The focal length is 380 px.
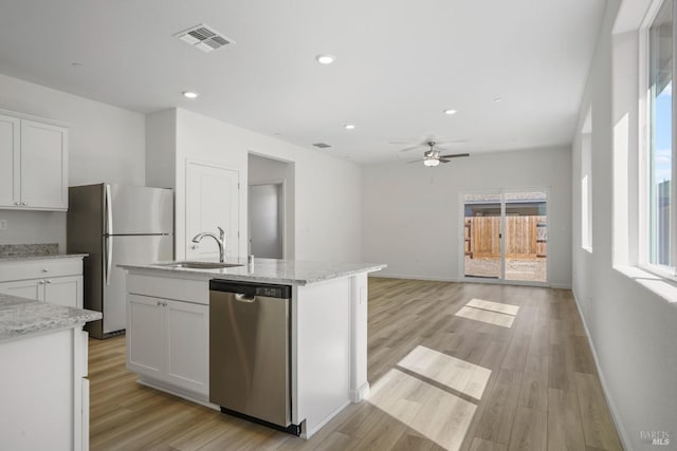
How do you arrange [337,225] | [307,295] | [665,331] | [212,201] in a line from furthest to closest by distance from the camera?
[337,225] → [212,201] → [307,295] → [665,331]

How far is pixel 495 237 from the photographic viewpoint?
8070mm

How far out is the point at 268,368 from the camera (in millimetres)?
2115

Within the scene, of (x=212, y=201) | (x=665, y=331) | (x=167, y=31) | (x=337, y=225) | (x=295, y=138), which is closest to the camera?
(x=665, y=331)

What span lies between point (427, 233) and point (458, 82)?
4.93 meters

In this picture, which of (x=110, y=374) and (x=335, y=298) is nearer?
(x=335, y=298)

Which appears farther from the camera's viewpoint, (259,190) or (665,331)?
(259,190)

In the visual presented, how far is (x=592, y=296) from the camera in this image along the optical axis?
12.0 feet

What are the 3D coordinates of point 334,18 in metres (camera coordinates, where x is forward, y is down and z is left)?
(2.82, -1.53, 0.03)

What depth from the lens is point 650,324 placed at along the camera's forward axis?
1.59 meters

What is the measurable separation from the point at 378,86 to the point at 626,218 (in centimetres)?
269

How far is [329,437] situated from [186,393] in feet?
3.53

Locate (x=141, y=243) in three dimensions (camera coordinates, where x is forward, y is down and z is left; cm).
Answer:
(441, 21, 227)

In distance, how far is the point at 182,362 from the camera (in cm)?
250

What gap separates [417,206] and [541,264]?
2.79 metres

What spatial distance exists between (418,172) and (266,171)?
11.4 feet

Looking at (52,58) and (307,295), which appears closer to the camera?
(307,295)

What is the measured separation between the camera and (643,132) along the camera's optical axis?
7.16ft

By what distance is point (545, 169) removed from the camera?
7555 millimetres

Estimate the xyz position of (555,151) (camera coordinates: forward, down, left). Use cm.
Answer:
(748, -145, -425)

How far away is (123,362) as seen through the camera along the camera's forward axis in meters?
3.37

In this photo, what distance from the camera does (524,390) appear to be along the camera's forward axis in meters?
2.75

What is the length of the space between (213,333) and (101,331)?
2.55 metres
